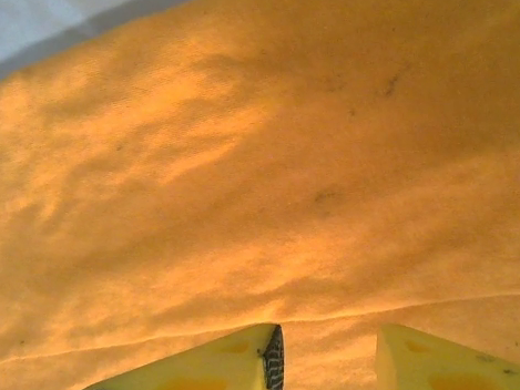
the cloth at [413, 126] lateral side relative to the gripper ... right
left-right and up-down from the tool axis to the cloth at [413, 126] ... right 0.025 meters and up 0.031 meters
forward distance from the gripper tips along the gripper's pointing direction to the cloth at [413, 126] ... 0.052 meters
